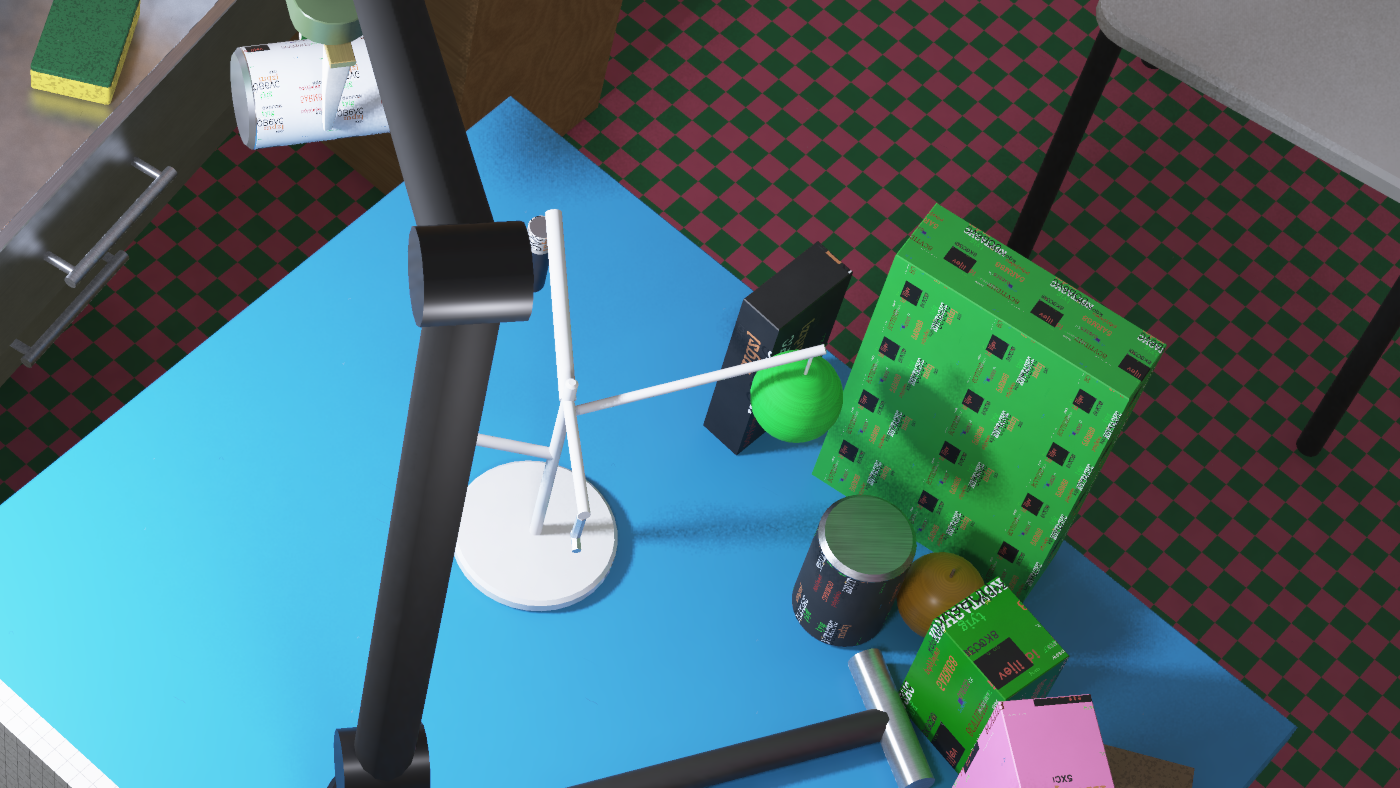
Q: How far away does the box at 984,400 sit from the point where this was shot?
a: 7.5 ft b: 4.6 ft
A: a: 7.5 ft
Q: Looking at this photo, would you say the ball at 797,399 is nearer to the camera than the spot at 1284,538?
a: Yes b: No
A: a: Yes
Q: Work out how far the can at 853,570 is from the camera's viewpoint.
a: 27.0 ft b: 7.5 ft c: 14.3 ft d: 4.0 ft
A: b: 7.5 ft
